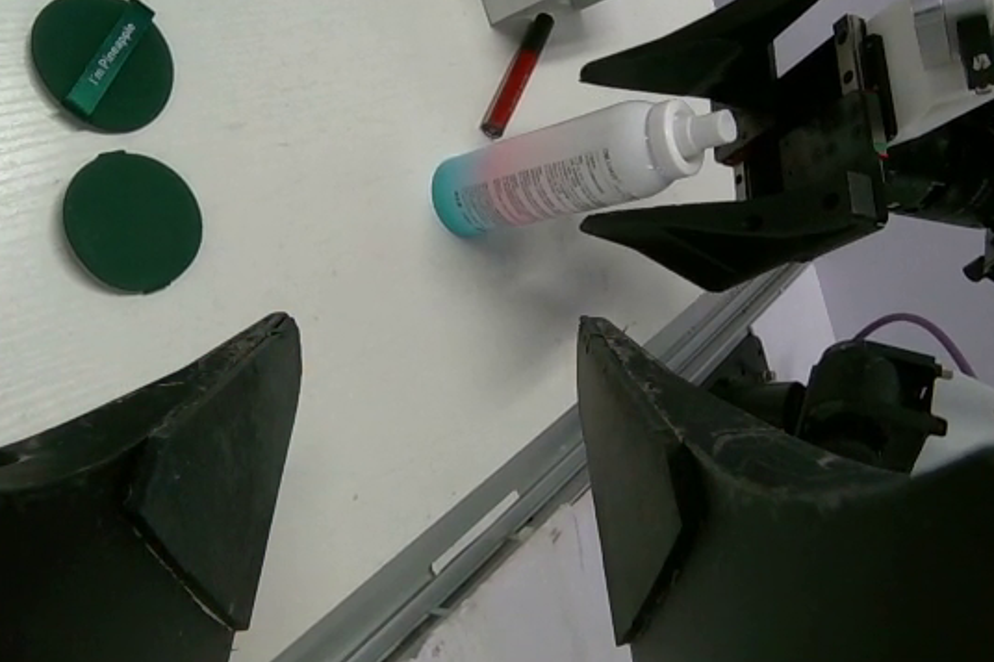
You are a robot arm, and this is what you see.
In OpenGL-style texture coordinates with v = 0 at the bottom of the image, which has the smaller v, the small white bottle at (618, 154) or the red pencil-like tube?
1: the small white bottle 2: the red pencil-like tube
1: the small white bottle
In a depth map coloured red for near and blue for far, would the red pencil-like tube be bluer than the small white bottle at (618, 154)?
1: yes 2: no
1: yes
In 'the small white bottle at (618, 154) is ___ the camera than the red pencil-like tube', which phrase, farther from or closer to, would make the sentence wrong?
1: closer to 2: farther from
2: farther from
